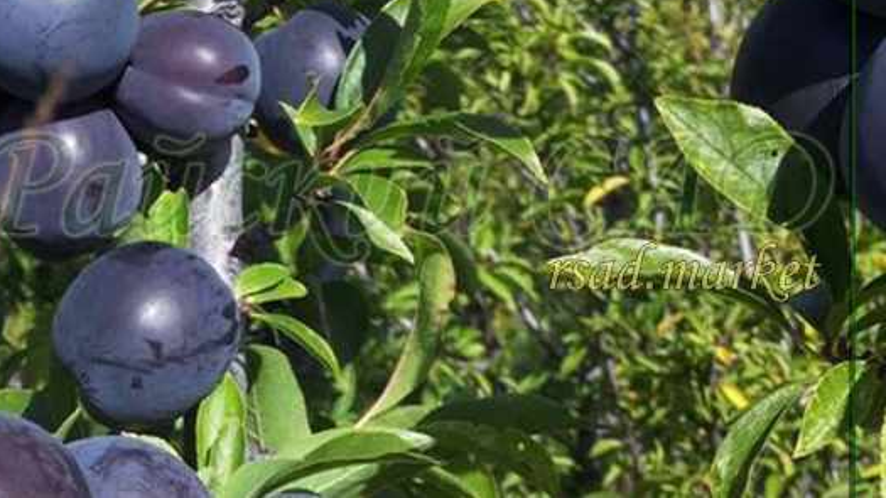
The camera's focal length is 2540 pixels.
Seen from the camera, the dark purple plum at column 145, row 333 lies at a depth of six hundred seventy-five millimetres.
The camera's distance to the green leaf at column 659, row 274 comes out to six hundred fifteen millimetres.
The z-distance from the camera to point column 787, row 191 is six hundred nine millimetres.
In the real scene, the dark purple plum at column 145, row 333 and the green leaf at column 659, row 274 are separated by one hundred forty-four millimetres, point to point.
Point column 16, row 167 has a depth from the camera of six hundred ninety-three millimetres.
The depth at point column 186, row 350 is six hundred seventy-seven millimetres.
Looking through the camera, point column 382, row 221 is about seven hundred fifty-seven millimetres away.
